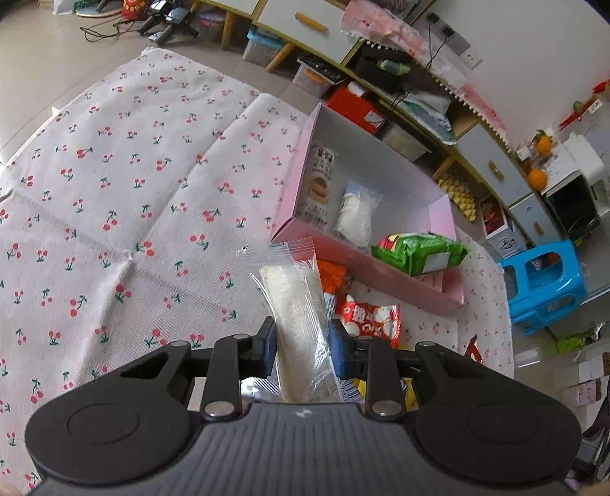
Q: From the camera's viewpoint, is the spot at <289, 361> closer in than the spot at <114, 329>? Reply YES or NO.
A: YES.
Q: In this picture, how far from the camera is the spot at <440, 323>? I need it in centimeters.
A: ~33.9 cm.
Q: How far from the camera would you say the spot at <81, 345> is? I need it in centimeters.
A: ~14.9 cm.
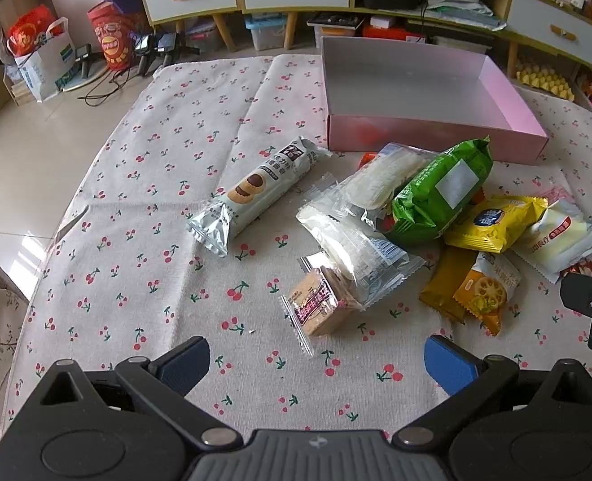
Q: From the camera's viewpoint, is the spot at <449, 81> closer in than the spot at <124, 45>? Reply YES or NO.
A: YES.
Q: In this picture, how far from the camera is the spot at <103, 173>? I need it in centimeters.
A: ~34.7 cm.
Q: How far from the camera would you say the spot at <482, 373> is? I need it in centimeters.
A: ~8.5 cm.
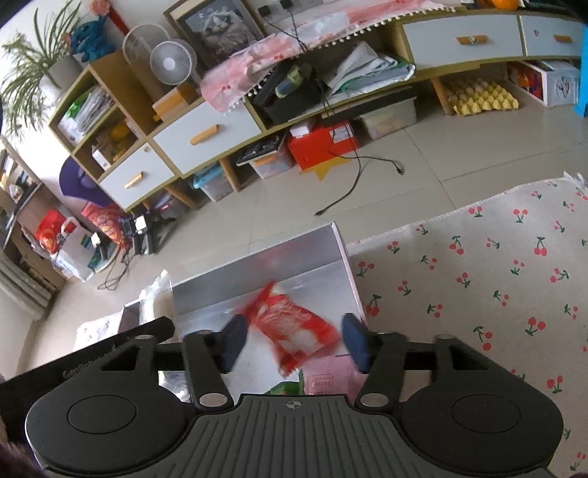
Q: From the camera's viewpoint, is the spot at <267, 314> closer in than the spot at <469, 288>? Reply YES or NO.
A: NO.
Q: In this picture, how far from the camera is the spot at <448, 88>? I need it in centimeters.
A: ~78.8 cm.
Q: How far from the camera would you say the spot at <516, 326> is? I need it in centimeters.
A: ~13.5 cm.
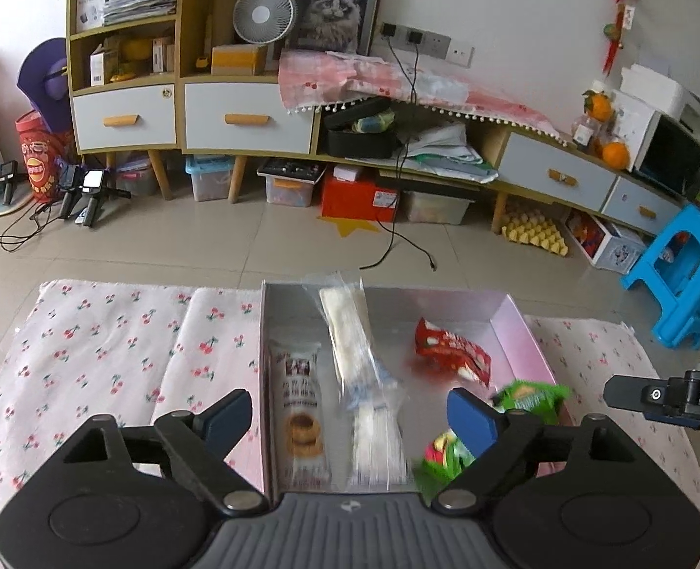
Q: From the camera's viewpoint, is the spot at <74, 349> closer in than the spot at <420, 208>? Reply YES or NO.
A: YES.
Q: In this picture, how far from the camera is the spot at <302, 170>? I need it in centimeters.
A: ~100.0 cm.
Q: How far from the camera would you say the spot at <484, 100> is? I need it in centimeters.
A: ~88.8 cm.
